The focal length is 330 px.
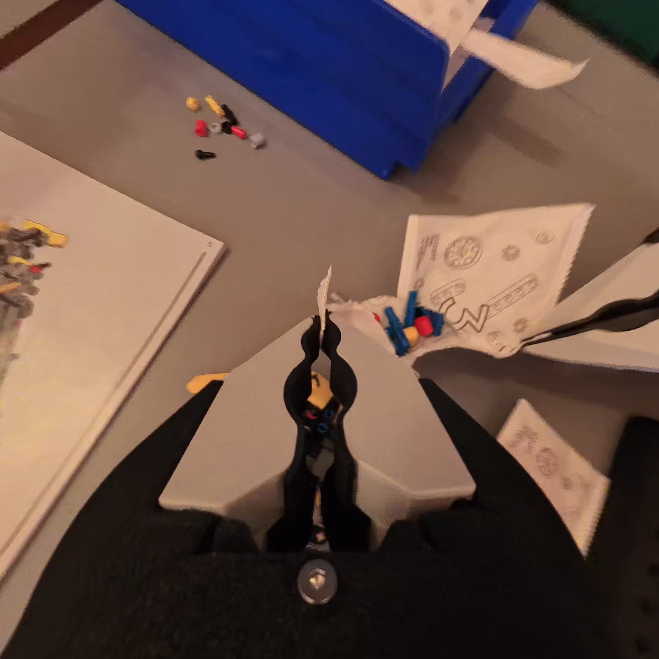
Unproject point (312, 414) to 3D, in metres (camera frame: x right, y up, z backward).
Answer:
(-0.009, -0.046, -0.177)

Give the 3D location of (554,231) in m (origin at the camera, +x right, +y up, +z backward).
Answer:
(0.107, 0.046, -0.164)

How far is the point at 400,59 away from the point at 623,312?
0.166 metres

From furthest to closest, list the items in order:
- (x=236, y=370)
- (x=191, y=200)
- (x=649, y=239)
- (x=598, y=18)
(x=598, y=18)
(x=191, y=200)
(x=649, y=239)
(x=236, y=370)

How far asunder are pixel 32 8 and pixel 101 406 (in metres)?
0.302

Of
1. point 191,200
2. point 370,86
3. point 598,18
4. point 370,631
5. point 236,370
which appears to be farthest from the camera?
point 598,18

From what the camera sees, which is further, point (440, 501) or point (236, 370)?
point (236, 370)

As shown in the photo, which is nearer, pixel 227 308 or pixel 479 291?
pixel 479 291

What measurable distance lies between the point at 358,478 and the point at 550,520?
0.118 feet

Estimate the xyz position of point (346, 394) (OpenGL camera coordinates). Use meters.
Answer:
(0.005, -0.021, -0.105)

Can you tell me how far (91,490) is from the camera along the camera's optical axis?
170 millimetres

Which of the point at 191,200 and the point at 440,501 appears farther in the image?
the point at 191,200

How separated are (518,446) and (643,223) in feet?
0.808

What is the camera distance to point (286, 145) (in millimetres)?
260

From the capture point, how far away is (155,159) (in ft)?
0.777

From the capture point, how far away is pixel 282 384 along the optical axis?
3.63 inches

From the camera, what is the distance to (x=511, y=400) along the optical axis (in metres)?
0.229

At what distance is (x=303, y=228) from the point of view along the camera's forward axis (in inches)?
9.50

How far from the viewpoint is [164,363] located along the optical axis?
19.7 cm

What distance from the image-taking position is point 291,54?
0.718ft

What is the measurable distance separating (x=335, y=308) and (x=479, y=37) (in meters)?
0.240

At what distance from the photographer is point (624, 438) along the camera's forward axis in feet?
0.750

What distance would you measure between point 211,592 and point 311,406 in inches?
5.17
